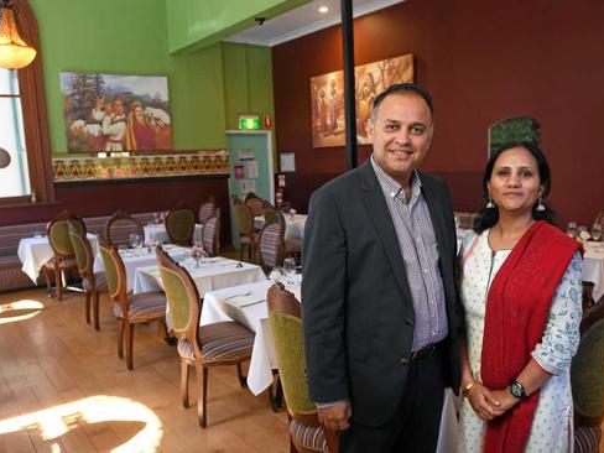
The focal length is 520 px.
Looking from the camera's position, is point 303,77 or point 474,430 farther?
point 303,77

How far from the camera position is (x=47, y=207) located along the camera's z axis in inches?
298

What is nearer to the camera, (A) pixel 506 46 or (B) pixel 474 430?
(B) pixel 474 430

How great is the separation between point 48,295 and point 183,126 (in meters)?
3.44

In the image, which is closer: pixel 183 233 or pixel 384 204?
pixel 384 204

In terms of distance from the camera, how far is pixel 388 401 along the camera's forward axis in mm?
1533

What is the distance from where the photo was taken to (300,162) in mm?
9382

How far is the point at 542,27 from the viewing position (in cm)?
566

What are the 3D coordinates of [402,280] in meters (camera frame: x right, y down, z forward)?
(0.29, 0.16, 1.50)

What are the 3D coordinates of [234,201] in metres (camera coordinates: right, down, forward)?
(-1.13, -0.43, 8.85)

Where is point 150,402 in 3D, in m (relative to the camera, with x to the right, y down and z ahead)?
(-1.01, 1.18, 3.53)

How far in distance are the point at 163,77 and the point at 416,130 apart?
24.9ft

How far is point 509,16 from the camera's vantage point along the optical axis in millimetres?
5956

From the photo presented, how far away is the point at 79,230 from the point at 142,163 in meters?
2.99

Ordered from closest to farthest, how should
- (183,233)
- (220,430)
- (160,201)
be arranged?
1. (220,430)
2. (183,233)
3. (160,201)

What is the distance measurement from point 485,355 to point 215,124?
7.98m

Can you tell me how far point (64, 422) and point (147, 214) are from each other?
17.2ft

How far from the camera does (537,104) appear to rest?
582 cm

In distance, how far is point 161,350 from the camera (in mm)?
4558

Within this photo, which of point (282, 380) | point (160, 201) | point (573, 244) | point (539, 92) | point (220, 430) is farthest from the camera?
point (160, 201)

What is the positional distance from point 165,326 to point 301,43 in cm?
596

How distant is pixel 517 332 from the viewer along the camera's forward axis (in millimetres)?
1545

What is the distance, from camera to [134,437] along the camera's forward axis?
10.1 ft
